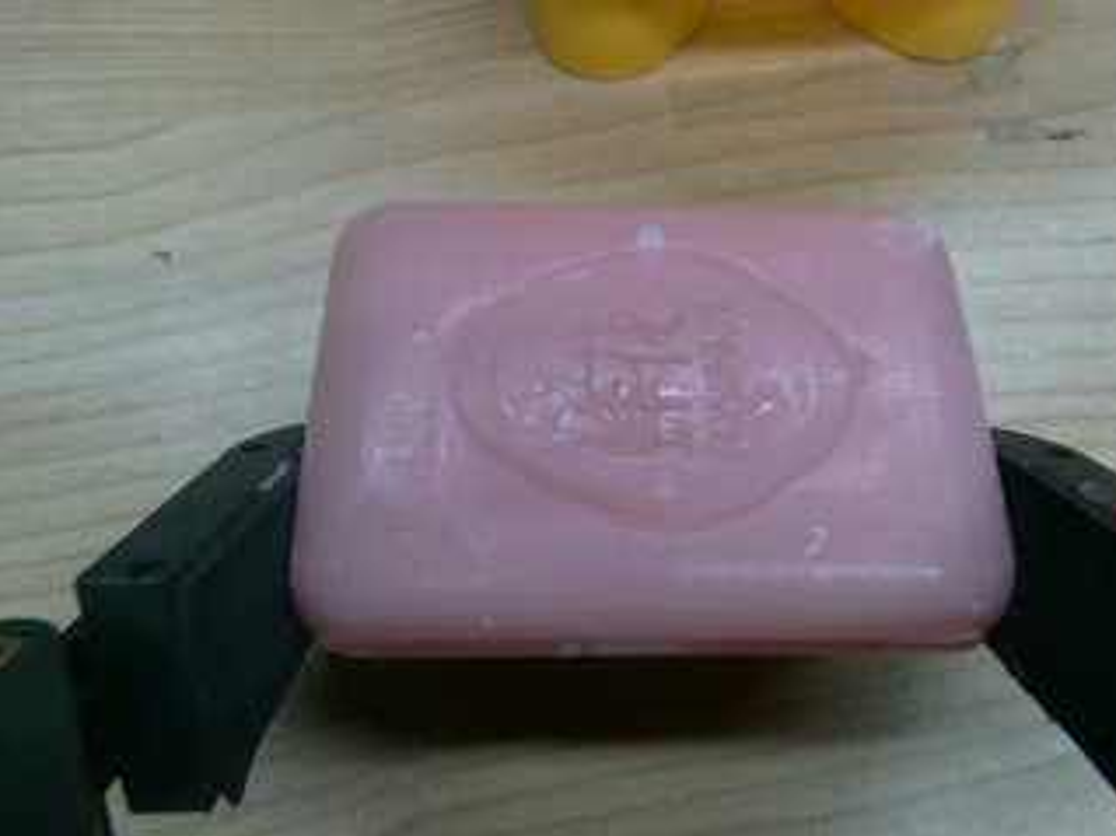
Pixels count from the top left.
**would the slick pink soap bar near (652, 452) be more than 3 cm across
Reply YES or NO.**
YES

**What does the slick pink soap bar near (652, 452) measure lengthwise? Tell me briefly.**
About 6.8 cm, I think.

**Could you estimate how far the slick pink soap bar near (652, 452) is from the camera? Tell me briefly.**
Somewhere near 7.2 cm.

